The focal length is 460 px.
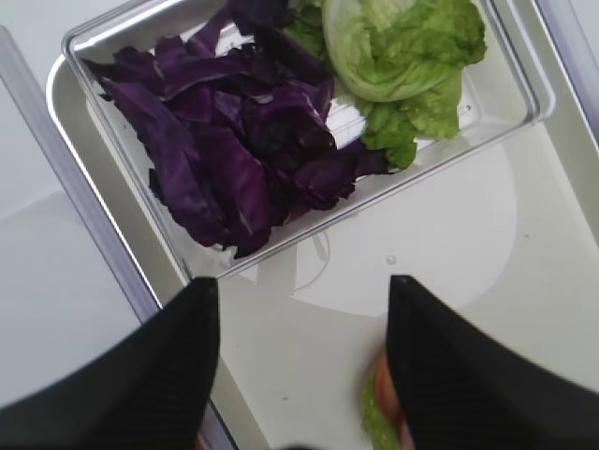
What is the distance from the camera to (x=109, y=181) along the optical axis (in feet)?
0.822

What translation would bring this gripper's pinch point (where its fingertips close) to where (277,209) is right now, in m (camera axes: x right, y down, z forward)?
(-0.013, -0.025, 0.122)

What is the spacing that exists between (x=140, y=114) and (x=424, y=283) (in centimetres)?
18.4

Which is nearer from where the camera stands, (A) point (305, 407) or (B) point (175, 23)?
(B) point (175, 23)

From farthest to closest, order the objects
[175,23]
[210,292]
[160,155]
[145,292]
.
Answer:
[145,292] > [175,23] > [160,155] > [210,292]

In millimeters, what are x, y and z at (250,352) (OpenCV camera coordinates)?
(-30, 89, 276)

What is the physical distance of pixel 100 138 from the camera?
0.845ft

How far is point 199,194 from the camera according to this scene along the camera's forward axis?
0.739 ft

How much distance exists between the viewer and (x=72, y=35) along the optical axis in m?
0.211

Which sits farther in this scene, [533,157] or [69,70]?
[533,157]

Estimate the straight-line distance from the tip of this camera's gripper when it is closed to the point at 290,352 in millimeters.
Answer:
168

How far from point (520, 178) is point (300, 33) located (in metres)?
0.153

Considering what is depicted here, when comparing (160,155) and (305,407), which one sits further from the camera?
(305,407)

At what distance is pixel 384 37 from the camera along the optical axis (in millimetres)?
232

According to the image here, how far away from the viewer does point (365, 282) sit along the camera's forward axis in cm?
27.5

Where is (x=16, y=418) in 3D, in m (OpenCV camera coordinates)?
(-0.037, 0.028, 0.060)

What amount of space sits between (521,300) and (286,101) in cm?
18.4

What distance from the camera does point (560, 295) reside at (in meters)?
0.281

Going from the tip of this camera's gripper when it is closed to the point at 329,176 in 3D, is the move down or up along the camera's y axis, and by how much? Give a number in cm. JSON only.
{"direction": "up", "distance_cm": 4.2}

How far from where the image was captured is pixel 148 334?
0.287ft

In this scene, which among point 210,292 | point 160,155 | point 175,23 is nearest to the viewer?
point 210,292

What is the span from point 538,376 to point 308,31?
219 millimetres

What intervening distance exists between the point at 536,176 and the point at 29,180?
0.960ft

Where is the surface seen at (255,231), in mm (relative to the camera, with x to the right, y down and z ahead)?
(-22, 13, 225)

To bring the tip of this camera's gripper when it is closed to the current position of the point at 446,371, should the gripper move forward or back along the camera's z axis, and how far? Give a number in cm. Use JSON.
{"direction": "back", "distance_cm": 4.3}

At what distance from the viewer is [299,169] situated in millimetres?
243

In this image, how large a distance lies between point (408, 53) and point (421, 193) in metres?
0.082
